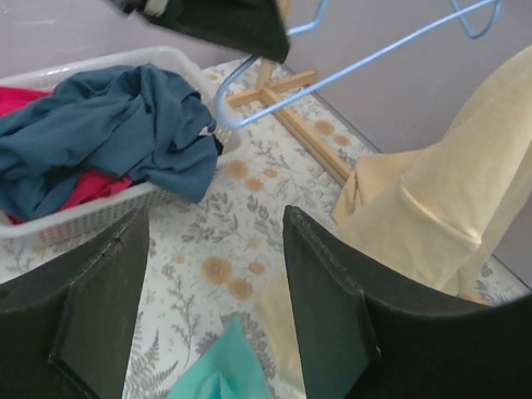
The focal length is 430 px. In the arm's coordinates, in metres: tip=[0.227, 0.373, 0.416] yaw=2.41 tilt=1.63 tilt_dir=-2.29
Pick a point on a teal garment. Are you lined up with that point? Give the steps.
Teal garment: at (225, 385)
Spot straight below the gripper: below the picture
Offset right in the picture ≈ 0.049 m
Offset up in the picture ≈ 0.048 m
Picture right, in the arm's axes = (cos(yaw), sin(yaw)) = (cos(2.41), sin(2.41)) = (-0.744, 0.668)
Picture up, in the arm's axes = (-sin(yaw), cos(yaw)) = (-0.668, -0.744)
Move = offset right · picture right + offset up · picture up = 0.049 · (-0.744, 0.668) + 0.048 · (-0.668, -0.744) = (-0.069, -0.003) m
New position = tip + move = (0.227, 0.373) + (-0.069, -0.003) = (0.158, 0.370) m
Distance to move = √((-0.069)² + (-0.003)²) = 0.069 m
Lined up (within 0.02 m)? 0.069 ≥ 0.02, so no
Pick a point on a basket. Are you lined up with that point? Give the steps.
Basket: at (86, 219)
Spot straight below the gripper: below the picture
Offset right in the picture ≈ -0.128 m
Offset up in the picture ≈ 0.221 m
Picture right, in the arm's axes = (cos(yaw), sin(yaw)) = (cos(2.41), sin(2.41)) = (-0.744, 0.668)
Picture up, in the arm's axes = (-sin(yaw), cos(yaw)) = (-0.668, -0.744)
Move = offset right · picture right + offset up · picture up = -0.128 · (-0.744, 0.668) + 0.221 · (-0.668, -0.744) = (-0.052, -0.250) m
New position = tip + move = (0.227, 0.373) + (-0.052, -0.250) = (0.175, 0.123) m
Distance to move = √((-0.052)² + (-0.250)²) = 0.255 m
Lined up (within 0.02 m)? 0.255 ≥ 0.02, so no
